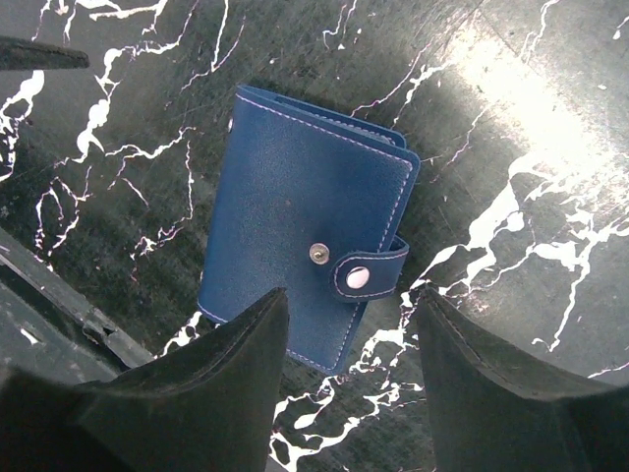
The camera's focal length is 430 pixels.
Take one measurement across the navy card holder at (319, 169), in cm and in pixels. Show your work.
Actual size ≈ 8.3 cm
Edges: (214, 207), (402, 264)
Apparent size = √((402 − 214)² + (264 − 207)²) = 196 px
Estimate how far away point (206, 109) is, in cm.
18.6
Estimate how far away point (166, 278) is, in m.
0.217
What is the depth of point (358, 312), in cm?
18.1
